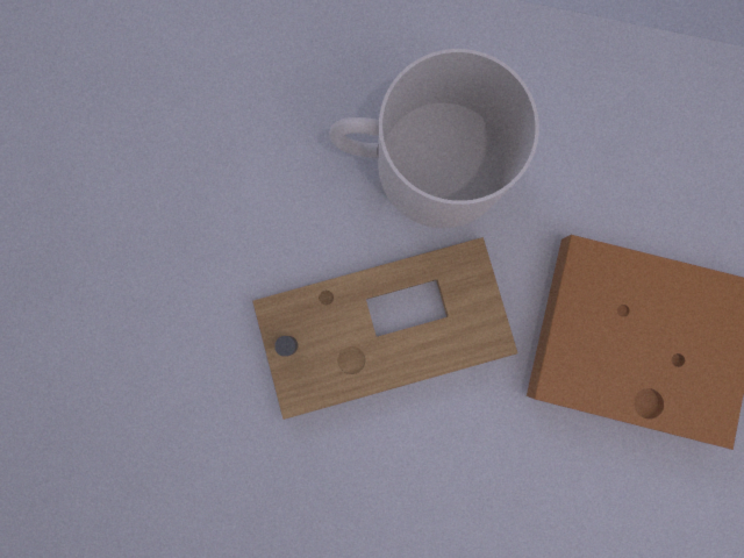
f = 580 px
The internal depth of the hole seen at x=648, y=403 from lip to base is 8 mm.
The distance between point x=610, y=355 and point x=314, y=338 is 204 mm.
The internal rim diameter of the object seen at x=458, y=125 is 92 mm.
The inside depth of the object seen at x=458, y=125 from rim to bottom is 77 mm.
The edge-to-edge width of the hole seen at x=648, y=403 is 20 mm.
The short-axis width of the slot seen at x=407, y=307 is 28 mm.
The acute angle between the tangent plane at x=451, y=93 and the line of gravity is 0 deg.
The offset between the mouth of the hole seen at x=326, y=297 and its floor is 5 mm.
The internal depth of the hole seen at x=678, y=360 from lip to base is 7 mm.
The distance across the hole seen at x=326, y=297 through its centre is 11 mm.
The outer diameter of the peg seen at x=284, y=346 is 14 mm.
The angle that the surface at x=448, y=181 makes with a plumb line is 90 deg.
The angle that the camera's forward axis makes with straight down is 5 deg.
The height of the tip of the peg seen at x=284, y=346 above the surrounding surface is 16 mm.
